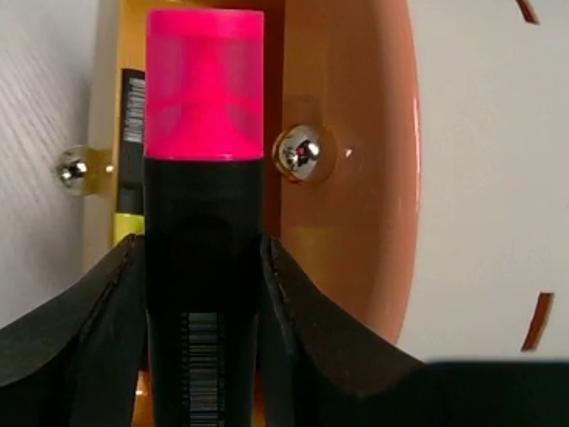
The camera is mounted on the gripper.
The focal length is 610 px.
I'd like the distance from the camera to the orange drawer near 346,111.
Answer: Roughly 8.2 inches.
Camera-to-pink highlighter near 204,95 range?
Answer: About 5.1 inches.
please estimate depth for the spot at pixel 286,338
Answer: Depth: 3.6 inches.
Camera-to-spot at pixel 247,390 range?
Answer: 5.7 inches.
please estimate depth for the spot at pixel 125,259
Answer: Estimated at 4.9 inches.
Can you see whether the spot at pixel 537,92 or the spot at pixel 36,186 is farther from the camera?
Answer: The spot at pixel 36,186 is the farther one.
